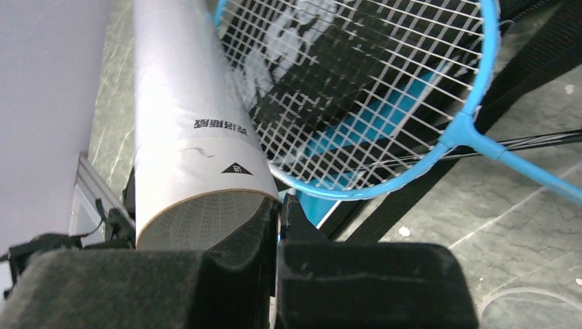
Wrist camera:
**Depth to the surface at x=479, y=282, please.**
The surface at x=479, y=282 appears at a camera distance of 7.6 in.

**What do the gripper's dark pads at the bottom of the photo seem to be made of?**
They seem to be made of rubber or a soft plastic.

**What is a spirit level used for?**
It is used to check whether a surface is level or upright.

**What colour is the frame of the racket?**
Light blue

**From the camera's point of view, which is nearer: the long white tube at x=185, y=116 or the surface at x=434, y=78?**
Between the long white tube at x=185, y=116 and the surface at x=434, y=78, the one that comes first in depth is the long white tube at x=185, y=116.

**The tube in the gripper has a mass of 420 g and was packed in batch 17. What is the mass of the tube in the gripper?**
420 g

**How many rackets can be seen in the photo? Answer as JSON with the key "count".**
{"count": 1}

